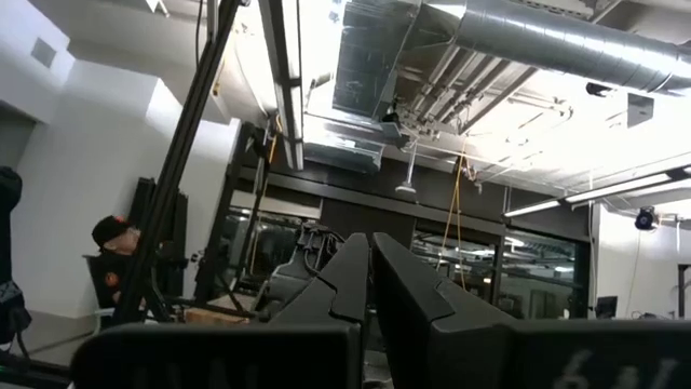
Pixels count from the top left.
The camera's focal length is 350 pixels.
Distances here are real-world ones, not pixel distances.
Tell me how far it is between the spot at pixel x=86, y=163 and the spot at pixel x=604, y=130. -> ~5371 mm.
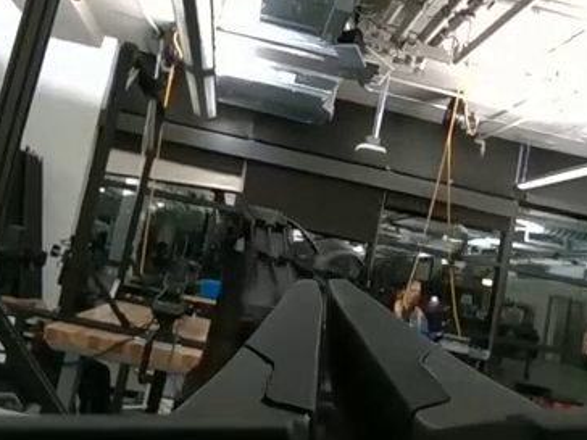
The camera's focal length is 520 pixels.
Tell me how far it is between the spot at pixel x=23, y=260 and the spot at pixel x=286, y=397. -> ~2433 mm.
